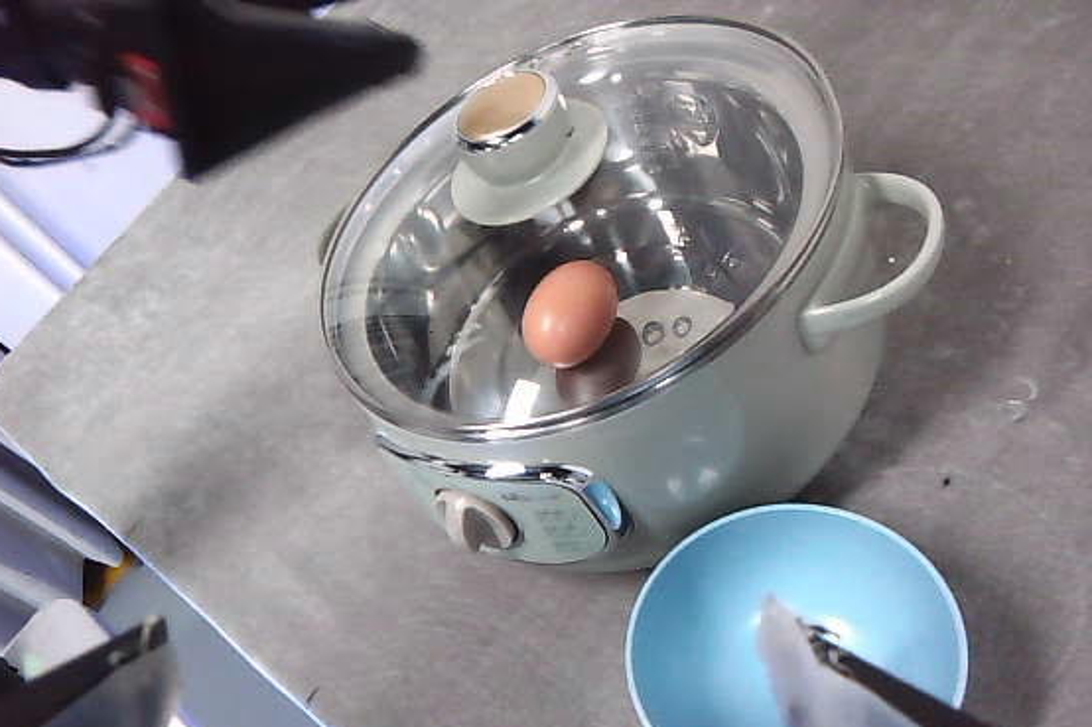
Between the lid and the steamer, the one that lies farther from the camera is the lid.
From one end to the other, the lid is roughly 23.4 cm.
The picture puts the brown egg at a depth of 42.9 cm.
